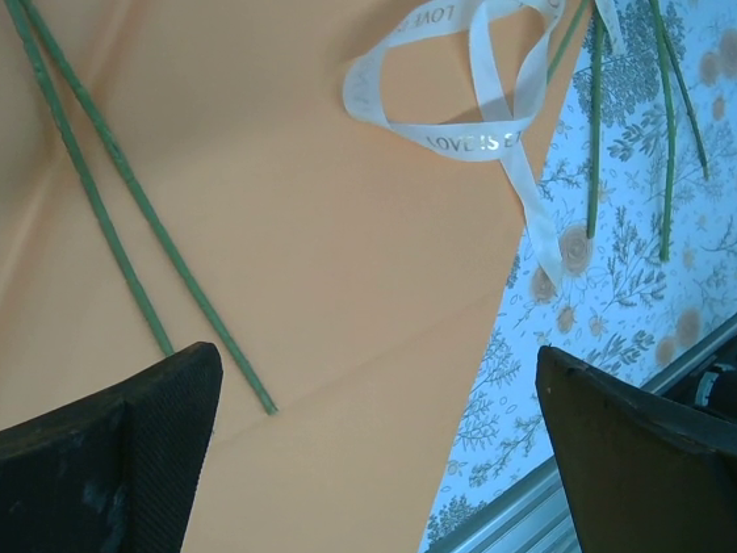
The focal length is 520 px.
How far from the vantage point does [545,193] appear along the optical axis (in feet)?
1.254

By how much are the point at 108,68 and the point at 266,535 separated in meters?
0.258

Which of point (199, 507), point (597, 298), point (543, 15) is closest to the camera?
point (199, 507)

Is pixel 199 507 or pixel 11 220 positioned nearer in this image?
pixel 11 220

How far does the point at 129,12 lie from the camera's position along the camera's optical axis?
24.2 centimetres

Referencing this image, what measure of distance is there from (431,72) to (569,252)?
17.6cm

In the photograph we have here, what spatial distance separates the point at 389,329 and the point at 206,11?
0.201 m

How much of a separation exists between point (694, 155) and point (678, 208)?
0.053 meters

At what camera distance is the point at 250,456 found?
284 millimetres

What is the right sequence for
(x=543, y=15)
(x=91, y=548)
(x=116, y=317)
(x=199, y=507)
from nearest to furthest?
(x=91, y=548) → (x=116, y=317) → (x=199, y=507) → (x=543, y=15)

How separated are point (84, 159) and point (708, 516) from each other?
0.848 ft

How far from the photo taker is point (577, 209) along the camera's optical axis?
1.313 ft

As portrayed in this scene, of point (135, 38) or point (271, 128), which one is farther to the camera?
point (271, 128)

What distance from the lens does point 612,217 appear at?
42.1 centimetres

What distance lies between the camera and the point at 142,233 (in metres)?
0.250

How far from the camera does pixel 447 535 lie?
358 millimetres

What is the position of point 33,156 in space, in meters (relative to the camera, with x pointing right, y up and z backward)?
(-0.148, 0.053, -0.227)

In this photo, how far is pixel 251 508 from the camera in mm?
286

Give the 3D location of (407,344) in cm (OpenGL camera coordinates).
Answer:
(2.5, -4.4, -33.0)

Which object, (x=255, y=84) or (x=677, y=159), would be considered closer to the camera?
(x=255, y=84)

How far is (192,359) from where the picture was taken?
129 mm

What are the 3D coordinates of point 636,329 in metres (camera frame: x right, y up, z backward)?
(0.236, -0.046, -0.447)

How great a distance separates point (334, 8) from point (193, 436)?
0.253m
